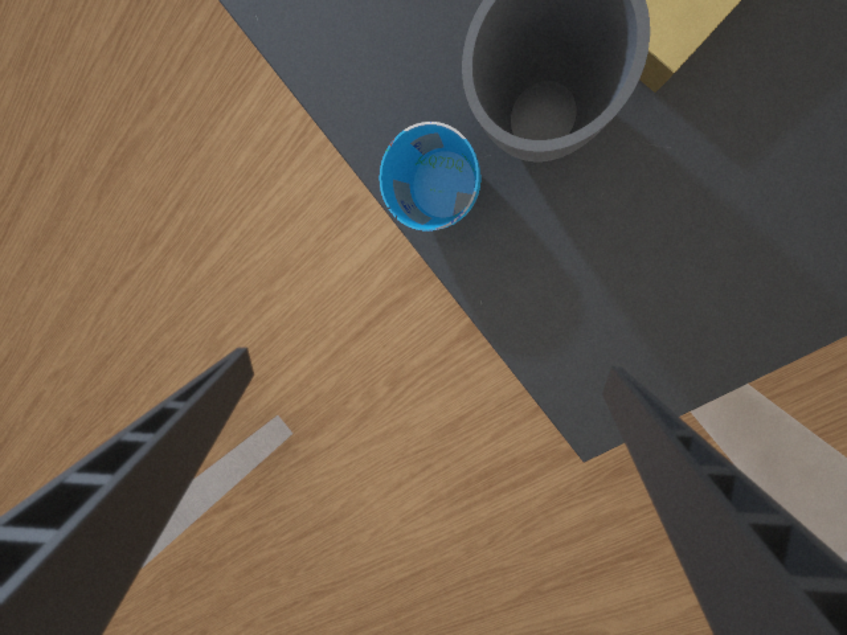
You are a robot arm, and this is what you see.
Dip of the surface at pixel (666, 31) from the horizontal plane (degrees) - 0 degrees
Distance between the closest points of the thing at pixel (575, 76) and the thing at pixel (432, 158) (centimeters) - 1.2 centimeters
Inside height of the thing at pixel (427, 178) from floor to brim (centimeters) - 4.7 centimeters
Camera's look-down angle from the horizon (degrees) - 69 degrees
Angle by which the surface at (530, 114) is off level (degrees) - 0 degrees
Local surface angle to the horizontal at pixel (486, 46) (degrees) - 88 degrees
